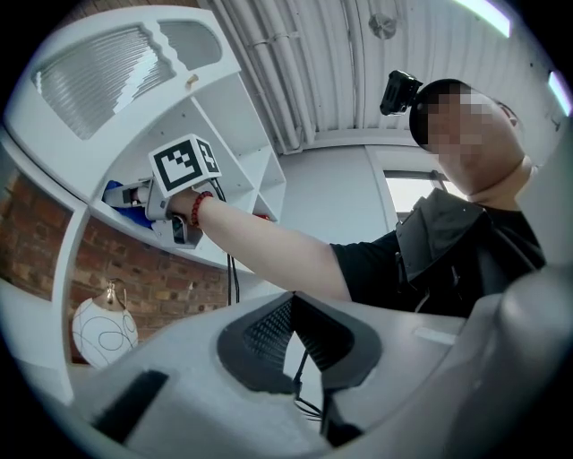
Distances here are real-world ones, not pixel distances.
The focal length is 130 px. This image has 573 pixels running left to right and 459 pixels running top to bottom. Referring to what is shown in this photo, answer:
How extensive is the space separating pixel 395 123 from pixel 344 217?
4.698 feet

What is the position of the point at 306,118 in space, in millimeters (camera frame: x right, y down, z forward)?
(147, -951, 994)

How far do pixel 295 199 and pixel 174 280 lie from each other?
109.1 centimetres

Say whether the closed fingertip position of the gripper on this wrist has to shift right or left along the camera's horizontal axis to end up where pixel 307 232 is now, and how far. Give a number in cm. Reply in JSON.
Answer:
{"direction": "right", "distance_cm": 13.6}

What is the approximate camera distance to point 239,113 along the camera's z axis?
501mm

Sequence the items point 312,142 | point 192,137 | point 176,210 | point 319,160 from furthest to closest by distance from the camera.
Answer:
point 319,160
point 312,142
point 176,210
point 192,137

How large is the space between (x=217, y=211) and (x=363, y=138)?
172.1 cm

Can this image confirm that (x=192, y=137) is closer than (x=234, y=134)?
Yes

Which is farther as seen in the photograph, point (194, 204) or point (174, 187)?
point (194, 204)

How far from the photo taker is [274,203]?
86.6cm

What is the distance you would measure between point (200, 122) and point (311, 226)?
0.97 metres

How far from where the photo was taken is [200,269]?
0.59 m

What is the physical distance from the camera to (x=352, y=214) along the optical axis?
105.1 centimetres

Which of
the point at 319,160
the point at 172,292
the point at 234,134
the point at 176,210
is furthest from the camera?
the point at 319,160

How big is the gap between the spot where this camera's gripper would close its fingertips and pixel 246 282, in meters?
0.68

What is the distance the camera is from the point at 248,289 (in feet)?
2.22

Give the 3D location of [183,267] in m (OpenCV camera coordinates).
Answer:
(-0.474, 0.178, 0.499)

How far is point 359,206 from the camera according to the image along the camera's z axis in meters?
1.06

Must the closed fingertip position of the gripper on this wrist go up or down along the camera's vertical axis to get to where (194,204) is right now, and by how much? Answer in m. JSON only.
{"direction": "up", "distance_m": 0.088}

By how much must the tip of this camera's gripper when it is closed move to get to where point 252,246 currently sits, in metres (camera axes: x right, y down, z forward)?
(-0.059, -0.028, 0.072)

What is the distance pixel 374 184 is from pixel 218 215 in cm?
134.7

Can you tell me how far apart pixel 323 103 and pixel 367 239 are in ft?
4.80

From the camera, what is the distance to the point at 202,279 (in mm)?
599

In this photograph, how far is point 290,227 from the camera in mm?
1147

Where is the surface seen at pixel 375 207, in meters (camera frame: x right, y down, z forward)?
(0.717, -0.168, 1.020)

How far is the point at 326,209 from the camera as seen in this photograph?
3.720ft
